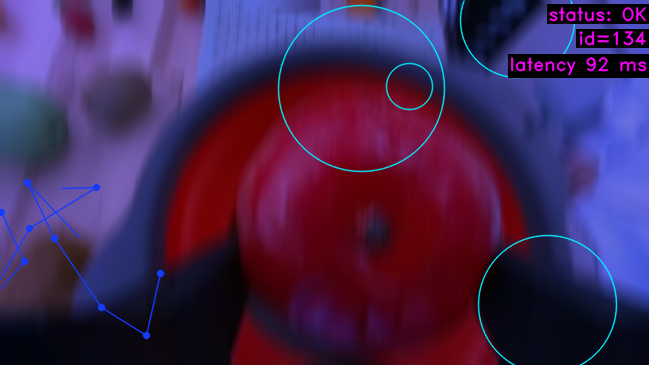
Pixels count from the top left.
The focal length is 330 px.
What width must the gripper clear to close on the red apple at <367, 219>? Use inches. 2.6 inches.
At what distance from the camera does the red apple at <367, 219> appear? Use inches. 3.0 inches.
